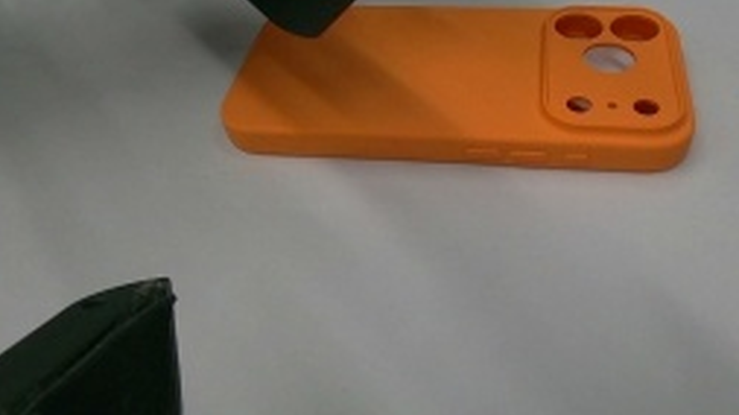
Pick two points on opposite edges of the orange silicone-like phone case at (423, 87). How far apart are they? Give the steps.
Actual size: about 14.9 cm
Edge pixels: (232, 87), (687, 87)
Size in pixels = 687 - 232 = 455 px
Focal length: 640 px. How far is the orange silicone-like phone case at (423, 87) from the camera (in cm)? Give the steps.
Distance = focal length * actual size / size in pixels = 640 * 14.9 / 455 = 21.0 cm
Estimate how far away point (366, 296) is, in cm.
17.3
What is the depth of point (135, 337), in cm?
7.4
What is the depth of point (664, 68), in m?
0.203
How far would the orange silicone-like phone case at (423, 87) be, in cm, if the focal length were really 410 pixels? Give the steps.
Distance = focal length * actual size / size in pixels = 410 * 14.9 / 455 = 13.4 cm
